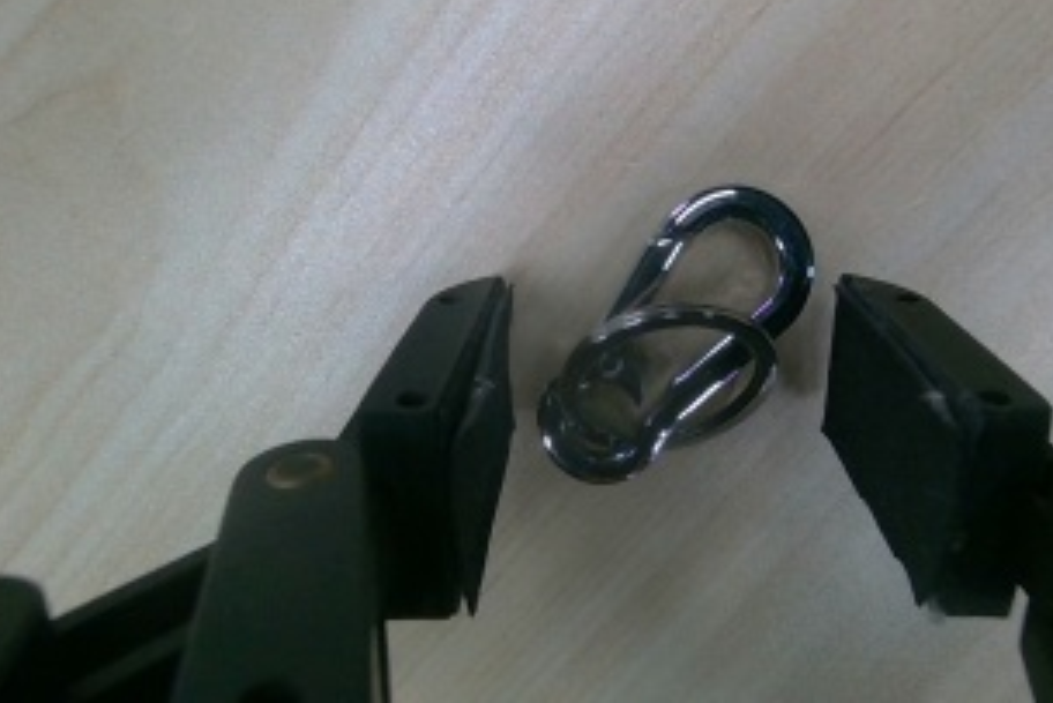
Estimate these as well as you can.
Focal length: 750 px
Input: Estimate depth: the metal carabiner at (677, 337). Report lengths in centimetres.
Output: 9.7 cm
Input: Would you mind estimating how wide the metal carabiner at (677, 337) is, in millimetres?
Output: 23 mm
